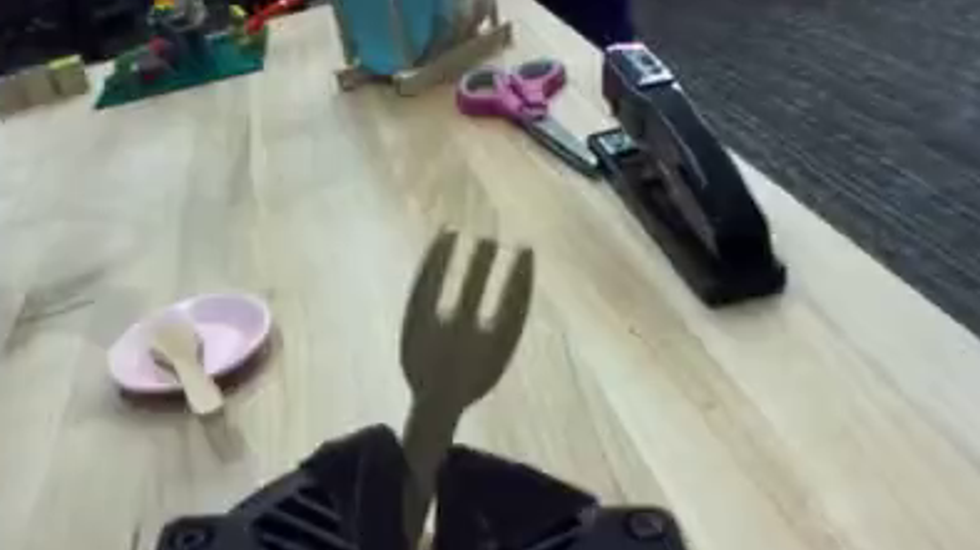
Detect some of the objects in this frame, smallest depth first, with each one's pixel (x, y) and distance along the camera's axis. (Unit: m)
1. black stapler: [665, 163]; 0.419 m
2. wooden spoon: [175, 344]; 0.423 m
3. pink plate: [230, 327]; 0.444 m
4. pink scissors: [523, 95]; 0.601 m
5. small wooden block: [38, 83]; 0.893 m
6. small wooden block: [70, 78]; 0.898 m

